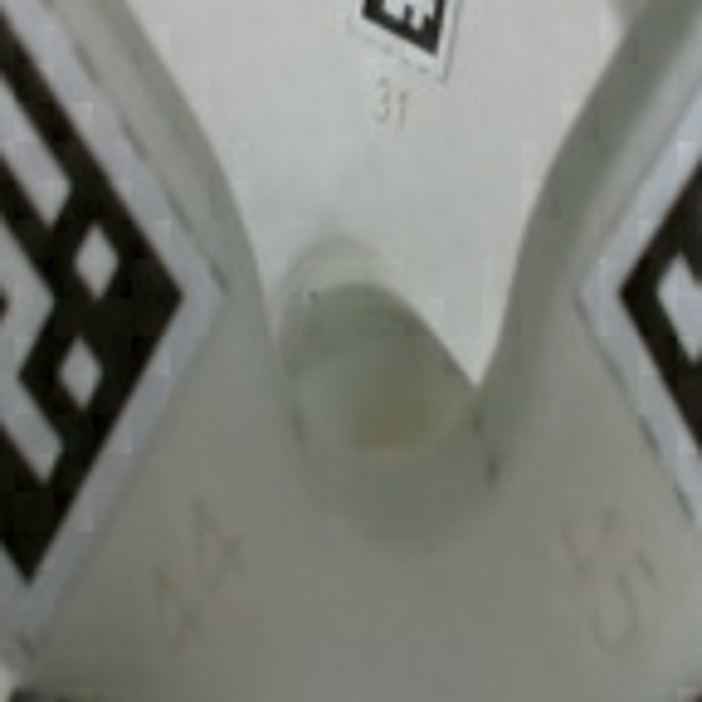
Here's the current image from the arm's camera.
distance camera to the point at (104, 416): 0.06 m.
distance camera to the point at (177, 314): 0.06 m.
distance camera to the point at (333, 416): 0.11 m.
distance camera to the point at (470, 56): 0.19 m.
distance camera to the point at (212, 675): 0.07 m.
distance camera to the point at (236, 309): 0.06 m.
